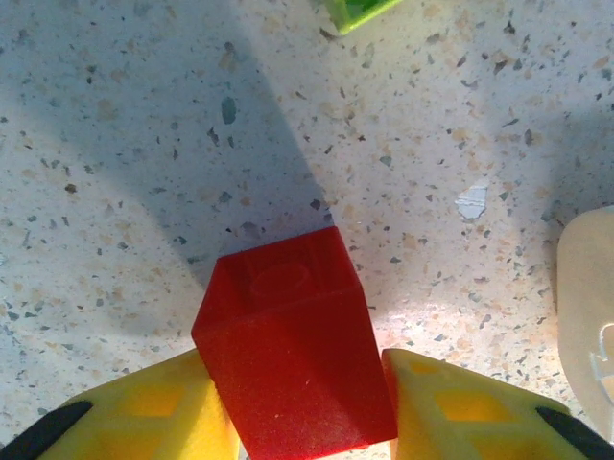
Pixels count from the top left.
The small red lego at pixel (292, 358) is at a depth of 73 mm.
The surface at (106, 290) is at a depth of 95 mm.
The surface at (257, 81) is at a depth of 81 mm.
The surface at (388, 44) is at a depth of 80 mm.
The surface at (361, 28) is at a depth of 79 mm.
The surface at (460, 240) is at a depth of 98 mm.
